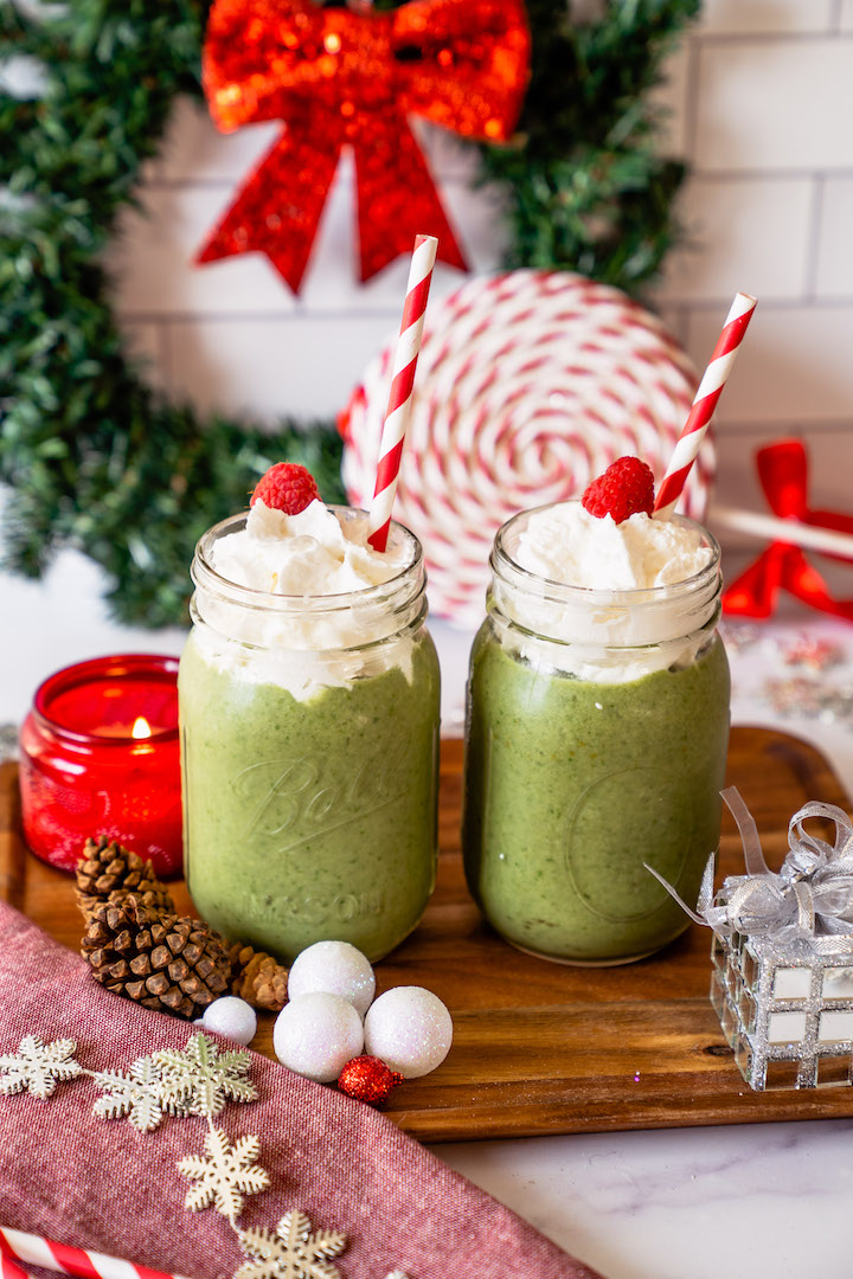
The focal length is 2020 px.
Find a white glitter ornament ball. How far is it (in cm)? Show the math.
Location: (408, 1029)
Edges: (384, 994), (434, 1069)
Span in the image = sqrt((434 - 384)^2 + (1069 - 994)^2) = 90 px
True span ≈ 2.6 cm
Depth = focal length * true span / span in the image = 2020 * 2.6 / 90 = 58.4 cm
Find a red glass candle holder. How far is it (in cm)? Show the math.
Location: (103, 762)
Edges: (74, 868), (116, 656)
Span in the image = sqrt((116 - 74)^2 + (868 - 656)^2) = 216 px
True span ≈ 7.2 cm
Depth = focal length * true span / span in the image = 2020 * 7.2 / 216 = 67.3 cm
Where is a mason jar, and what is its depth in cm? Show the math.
Location: (594, 757)
Edges: (544, 508), (578, 961)
Span in the image = sqrt((578 - 544)^2 + (961 - 508)^2) = 454 px
True span ≈ 13.7 cm
Depth = focal length * true span / span in the image = 2020 * 13.7 / 454 = 61.0 cm
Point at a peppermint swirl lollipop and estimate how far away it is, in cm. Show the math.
Location: (520, 416)
Edges: (357, 506), (661, 323)
Span in the image = sqrt((661 - 357)^2 + (506 - 323)^2) = 355 px
True span ≈ 14.1 cm
Depth = focal length * true span / span in the image = 2020 * 14.1 / 355 = 80.2 cm
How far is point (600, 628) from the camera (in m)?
0.59
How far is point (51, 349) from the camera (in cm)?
82.2
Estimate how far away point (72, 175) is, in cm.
80.0
